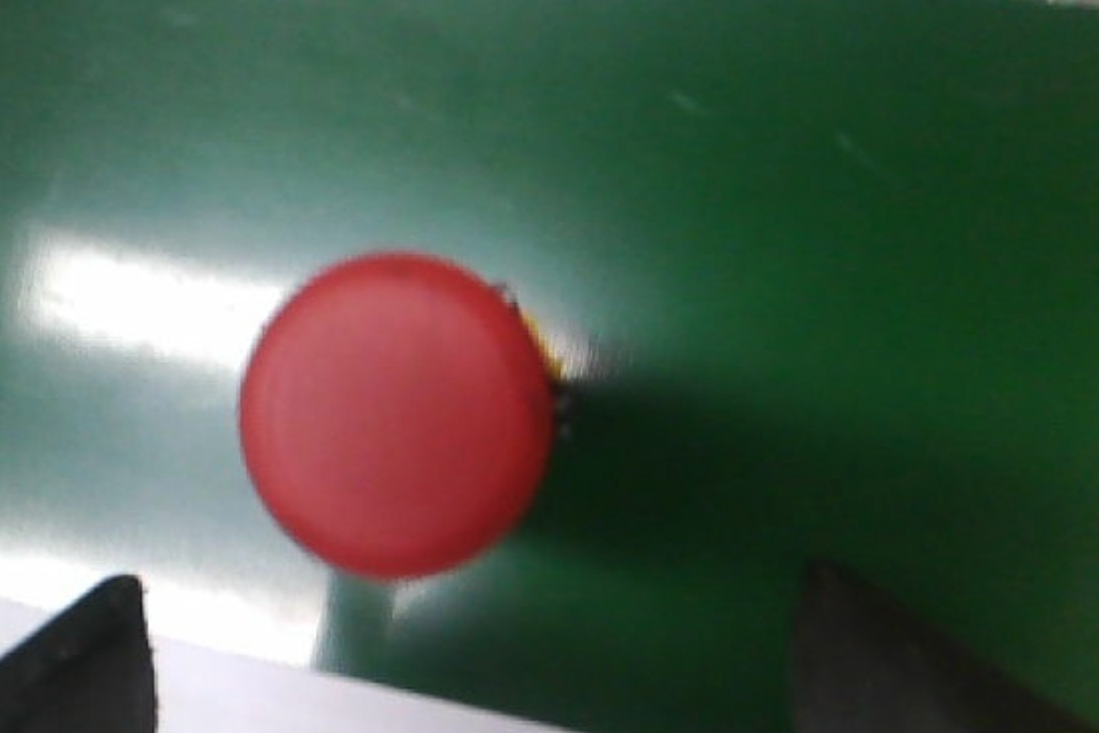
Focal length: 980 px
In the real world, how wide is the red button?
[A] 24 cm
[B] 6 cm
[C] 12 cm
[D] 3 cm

[D] 3 cm

